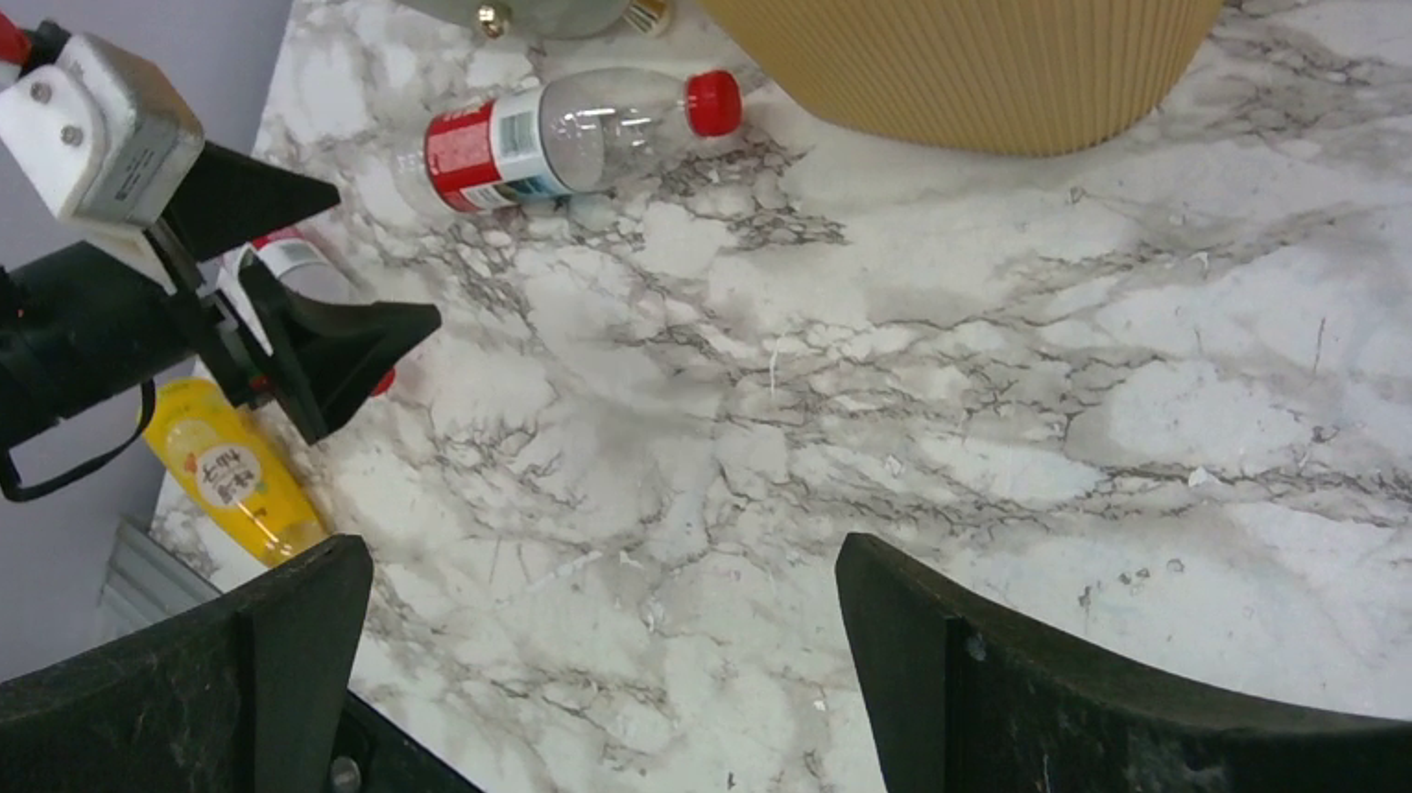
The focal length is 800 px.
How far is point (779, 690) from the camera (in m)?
0.407
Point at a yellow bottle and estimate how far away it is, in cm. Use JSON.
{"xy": [229, 471], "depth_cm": 57.8}
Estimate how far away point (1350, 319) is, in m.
0.302
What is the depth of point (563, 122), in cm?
44.3
